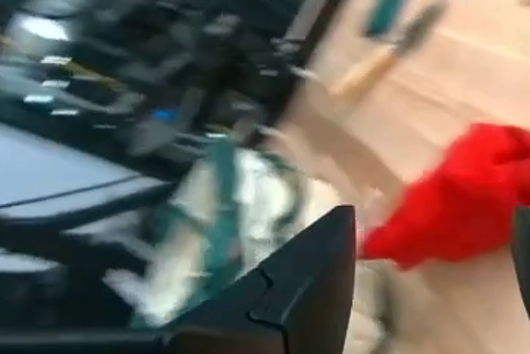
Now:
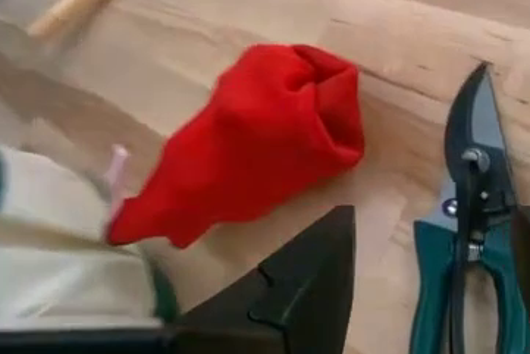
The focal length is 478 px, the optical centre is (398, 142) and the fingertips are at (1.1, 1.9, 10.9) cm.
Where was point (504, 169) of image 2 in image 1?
out of view
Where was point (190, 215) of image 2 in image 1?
[412, 247]
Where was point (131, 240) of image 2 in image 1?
[373, 257]
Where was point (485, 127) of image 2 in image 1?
out of view
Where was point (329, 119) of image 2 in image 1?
[525, 192]
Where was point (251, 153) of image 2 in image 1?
[460, 209]
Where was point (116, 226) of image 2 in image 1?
[367, 246]
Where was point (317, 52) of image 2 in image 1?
[526, 133]
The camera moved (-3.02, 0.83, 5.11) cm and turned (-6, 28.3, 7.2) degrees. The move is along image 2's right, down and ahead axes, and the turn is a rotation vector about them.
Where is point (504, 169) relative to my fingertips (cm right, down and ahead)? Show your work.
Match in image 1: out of view, so can't triangulate
Depth ≈ 20.1 cm
Right of the camera = (x − centre x) × depth / focal length = (504 − 398) × 20.1 / 478 = 4.5 cm
Down from the camera = (y − centre y) × depth / focal length = (169 − 142) × 20.1 / 478 = 1.1 cm
From the fingertips = (right, down, depth) − fingertips = (4.5, 1.1, 20.1) − (1.1, 1.9, 10.9) = (3.4, -0.8, 9.2) cm
If I closed now, would that point be between the fingertips? no
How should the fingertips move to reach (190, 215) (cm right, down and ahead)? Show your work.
Match in image 1: (412, 247)
Lens distortion: small, but the point shifts too little to triangulate reliably
Depth ≈ 22.3 cm
Right of the camera = (x − centre x) × depth / focal length = (190 − 398) × 22.3 / 478 = -9.7 cm
Down from the camera = (y − centre y) × depth / focal length = (215 − 142) × 22.3 / 478 = 3.4 cm
From the fingertips = (right, down, depth) − fingertips = (-9.7, 3.4, 22.3) − (1.1, 1.9, 10.9) = (-10.8, 1.5, 11.4) cm
If I closed now, would that point be between the fingertips? no
